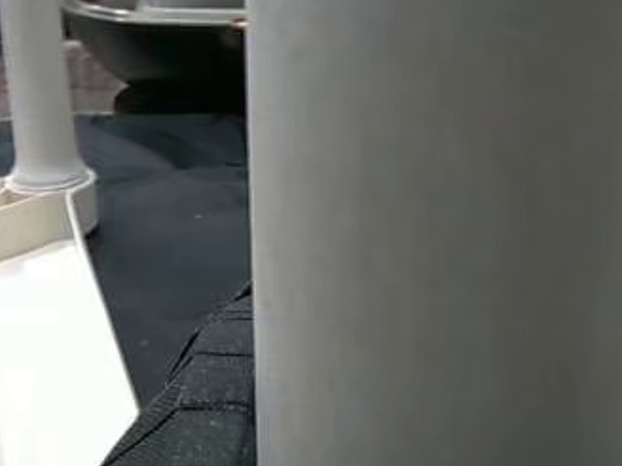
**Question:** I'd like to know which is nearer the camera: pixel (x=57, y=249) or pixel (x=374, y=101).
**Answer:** pixel (x=374, y=101)

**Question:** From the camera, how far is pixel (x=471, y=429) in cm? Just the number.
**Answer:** 5.3

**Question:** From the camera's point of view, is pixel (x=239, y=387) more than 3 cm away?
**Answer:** yep

